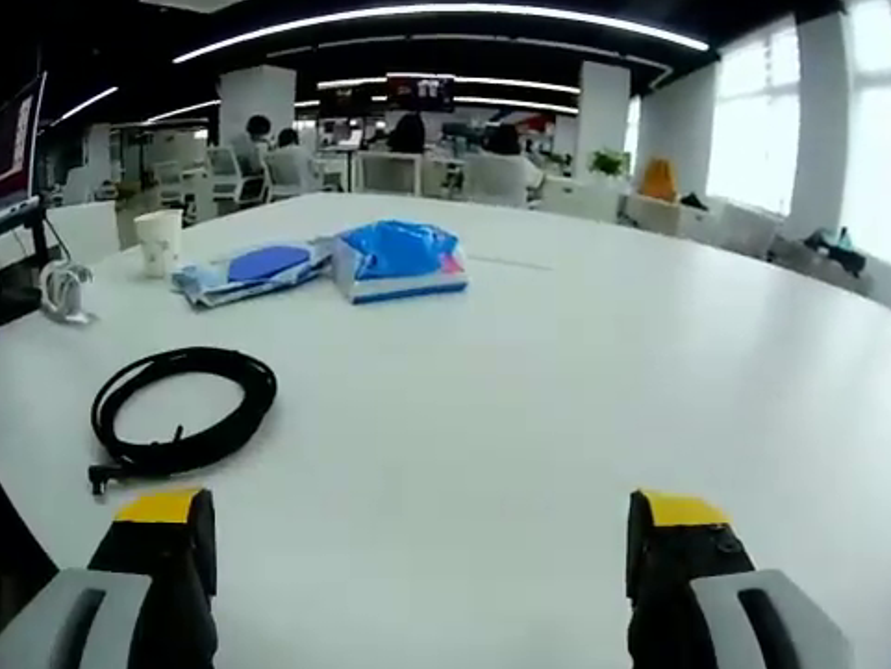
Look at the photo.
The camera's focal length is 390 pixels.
Someone facing the camera is told to glance toward the white paper cup. With 12 o'clock straight ahead, should they glance nearer 9 o'clock or 3 o'clock?
3 o'clock.

If someone named the wrong side of the blue tissue pack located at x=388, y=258 for the white paper cup from the camera's view, which side would the error say: right or left?
Right.

